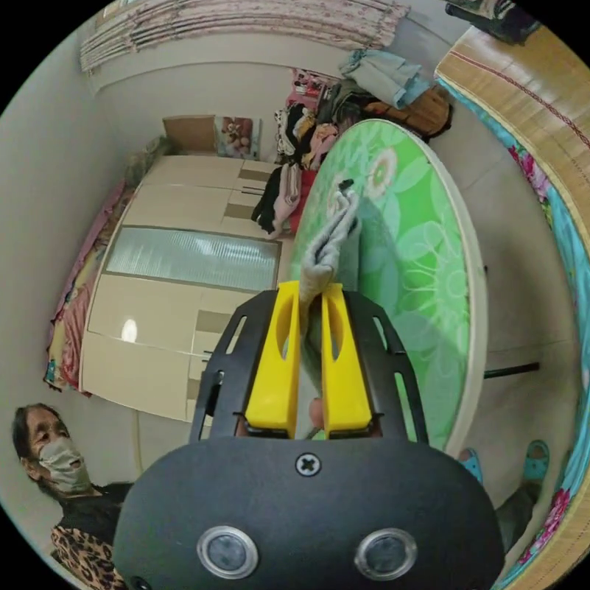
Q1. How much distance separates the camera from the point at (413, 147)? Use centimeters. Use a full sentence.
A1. The distance from the camera to the point at (413, 147) is 17.8 cm.

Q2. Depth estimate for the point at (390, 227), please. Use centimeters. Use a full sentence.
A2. The point at (390, 227) is at a depth of 21.9 cm.

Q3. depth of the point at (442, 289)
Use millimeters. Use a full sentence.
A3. The distance between the lens and the point at (442, 289) is 133 mm.

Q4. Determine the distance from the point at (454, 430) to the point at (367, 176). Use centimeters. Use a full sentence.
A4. The point at (454, 430) and the point at (367, 176) are 35.8 cm apart.

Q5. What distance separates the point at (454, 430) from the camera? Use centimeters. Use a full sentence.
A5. The camera sees the point at (454, 430) at a depth of 9.3 cm.

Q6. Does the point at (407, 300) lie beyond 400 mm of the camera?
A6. no

